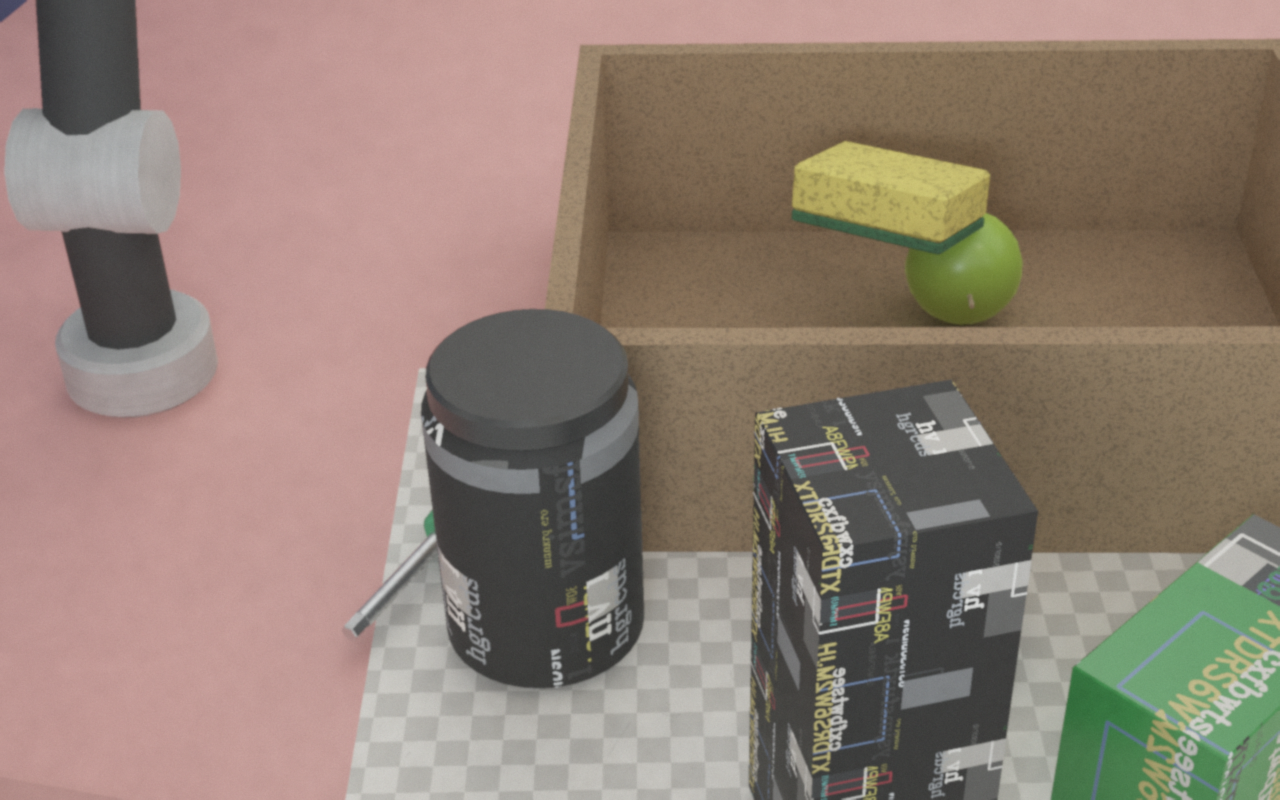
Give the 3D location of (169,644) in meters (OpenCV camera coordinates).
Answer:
(-0.213, 0.111, 0.811)

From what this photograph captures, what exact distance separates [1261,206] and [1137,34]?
0.313 metres

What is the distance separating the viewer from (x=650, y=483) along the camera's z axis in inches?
32.61

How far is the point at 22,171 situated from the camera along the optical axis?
87.4cm

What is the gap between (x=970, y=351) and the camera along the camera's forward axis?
779 millimetres

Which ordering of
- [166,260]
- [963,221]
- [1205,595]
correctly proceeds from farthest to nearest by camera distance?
[166,260], [963,221], [1205,595]

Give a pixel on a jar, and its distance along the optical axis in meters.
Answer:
[536, 496], 0.711 meters

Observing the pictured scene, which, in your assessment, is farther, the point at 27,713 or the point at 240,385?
the point at 240,385

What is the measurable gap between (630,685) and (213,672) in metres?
0.186

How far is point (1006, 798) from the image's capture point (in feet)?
2.386

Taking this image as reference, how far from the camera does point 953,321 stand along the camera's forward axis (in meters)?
0.981

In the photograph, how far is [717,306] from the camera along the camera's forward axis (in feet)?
3.332

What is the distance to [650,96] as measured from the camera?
1028 mm

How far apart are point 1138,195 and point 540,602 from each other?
50.1 cm

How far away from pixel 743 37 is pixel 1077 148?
33.9 cm

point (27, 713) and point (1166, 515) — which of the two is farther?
point (1166, 515)

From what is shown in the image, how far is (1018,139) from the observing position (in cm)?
103.7

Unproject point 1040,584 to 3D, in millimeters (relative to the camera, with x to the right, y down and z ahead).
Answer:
(185, 85, 829)
